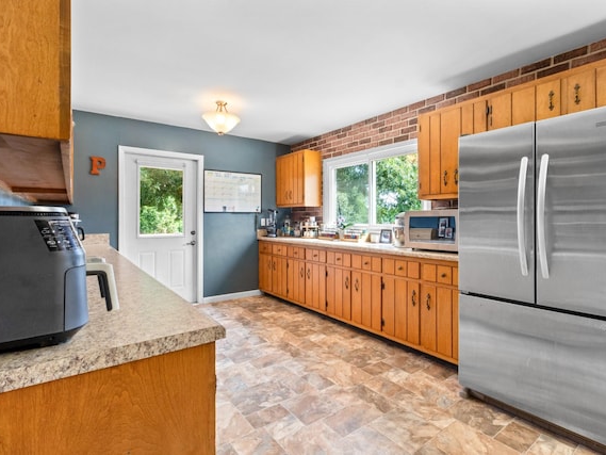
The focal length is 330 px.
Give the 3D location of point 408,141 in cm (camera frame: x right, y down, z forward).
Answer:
(111, -90, 347)

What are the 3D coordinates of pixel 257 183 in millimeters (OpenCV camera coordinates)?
(-678, -650, 4984)

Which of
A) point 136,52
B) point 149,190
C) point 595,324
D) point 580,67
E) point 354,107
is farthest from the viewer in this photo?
point 149,190

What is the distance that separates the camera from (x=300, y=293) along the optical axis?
13.8 feet

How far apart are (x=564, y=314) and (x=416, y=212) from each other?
134 cm

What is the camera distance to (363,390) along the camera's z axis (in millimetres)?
2261

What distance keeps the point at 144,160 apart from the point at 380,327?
3374 millimetres

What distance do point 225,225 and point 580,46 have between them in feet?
13.4

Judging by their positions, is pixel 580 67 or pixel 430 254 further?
pixel 430 254

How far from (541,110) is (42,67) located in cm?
265

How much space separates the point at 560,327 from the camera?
1738 millimetres

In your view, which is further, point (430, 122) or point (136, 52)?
point (430, 122)

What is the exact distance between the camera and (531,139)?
6.04 ft

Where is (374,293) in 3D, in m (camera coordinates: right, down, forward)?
(0.69, 0.64, 3.20)

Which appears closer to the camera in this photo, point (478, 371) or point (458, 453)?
point (458, 453)

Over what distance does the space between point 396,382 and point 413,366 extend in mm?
335

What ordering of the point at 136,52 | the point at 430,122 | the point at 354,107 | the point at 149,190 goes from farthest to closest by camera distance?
the point at 149,190 > the point at 354,107 > the point at 430,122 > the point at 136,52

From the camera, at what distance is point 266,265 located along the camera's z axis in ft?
16.0

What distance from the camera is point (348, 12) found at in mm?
1926

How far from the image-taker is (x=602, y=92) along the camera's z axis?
1.94m

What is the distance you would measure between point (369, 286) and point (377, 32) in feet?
7.06

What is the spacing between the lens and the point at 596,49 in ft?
7.20

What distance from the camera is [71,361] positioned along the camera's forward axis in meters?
0.69
